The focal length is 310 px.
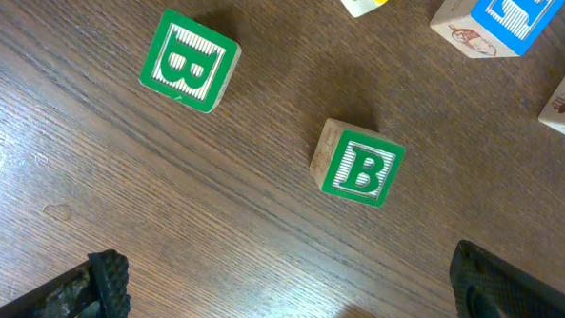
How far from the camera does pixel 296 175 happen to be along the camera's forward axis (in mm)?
166

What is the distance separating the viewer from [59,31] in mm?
138

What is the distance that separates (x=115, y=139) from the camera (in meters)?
0.154

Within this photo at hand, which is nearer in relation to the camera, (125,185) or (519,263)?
(125,185)

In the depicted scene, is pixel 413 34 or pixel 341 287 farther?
pixel 341 287

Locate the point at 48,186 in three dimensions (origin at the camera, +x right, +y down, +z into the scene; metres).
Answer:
(-0.121, 0.014, 0.157)

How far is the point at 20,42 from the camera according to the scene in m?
0.138

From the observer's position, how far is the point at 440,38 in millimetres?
152

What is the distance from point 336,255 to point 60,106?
16.5cm

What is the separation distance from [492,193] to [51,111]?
23.9 centimetres

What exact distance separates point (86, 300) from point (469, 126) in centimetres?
18.1

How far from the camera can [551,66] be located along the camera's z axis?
15.9 centimetres

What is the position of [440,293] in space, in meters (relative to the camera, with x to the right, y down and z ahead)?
(0.100, 0.086, 0.196)

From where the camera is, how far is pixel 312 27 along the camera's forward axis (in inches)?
5.74

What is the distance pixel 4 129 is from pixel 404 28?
20.1cm

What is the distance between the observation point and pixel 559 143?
0.565 feet

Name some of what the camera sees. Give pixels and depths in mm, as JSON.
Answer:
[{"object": "blue cube", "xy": [513, 14], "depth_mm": 122}]

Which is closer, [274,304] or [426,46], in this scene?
[426,46]
